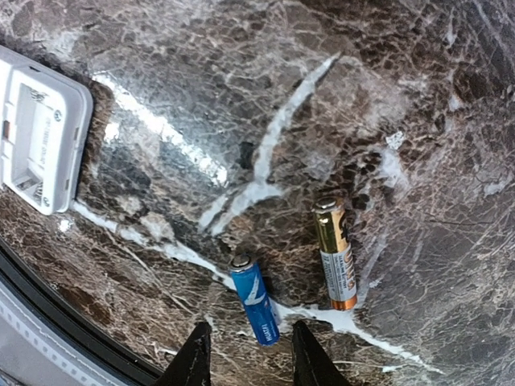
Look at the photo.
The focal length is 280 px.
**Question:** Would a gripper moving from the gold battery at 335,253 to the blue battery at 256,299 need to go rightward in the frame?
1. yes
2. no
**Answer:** 2

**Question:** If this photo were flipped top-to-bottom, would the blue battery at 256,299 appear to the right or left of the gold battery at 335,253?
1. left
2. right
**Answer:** 1

